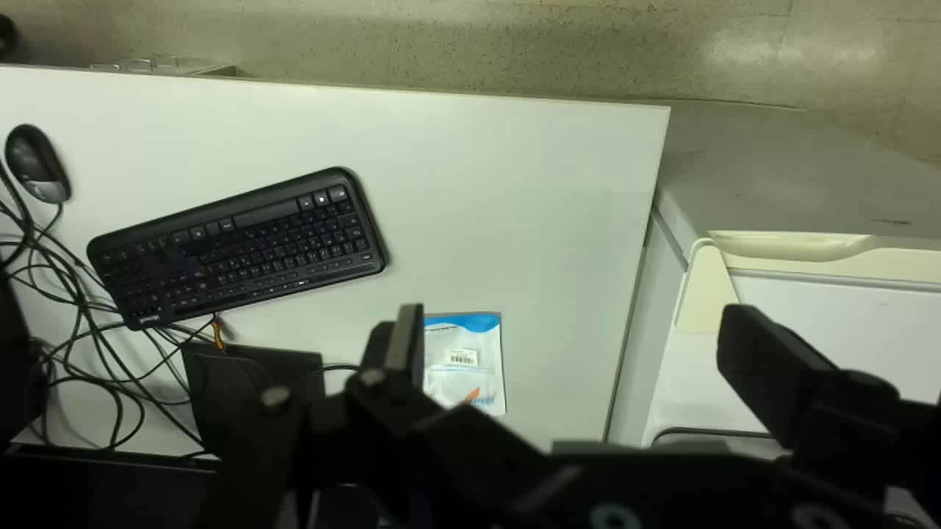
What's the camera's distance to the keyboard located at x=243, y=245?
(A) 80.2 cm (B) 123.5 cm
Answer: (A)
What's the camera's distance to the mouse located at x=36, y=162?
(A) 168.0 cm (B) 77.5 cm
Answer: (B)
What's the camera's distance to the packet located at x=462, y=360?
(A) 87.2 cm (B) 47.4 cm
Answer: (A)
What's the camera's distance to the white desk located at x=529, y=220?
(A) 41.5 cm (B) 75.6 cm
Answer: (B)
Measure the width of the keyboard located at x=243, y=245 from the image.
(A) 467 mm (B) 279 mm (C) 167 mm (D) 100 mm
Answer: (C)
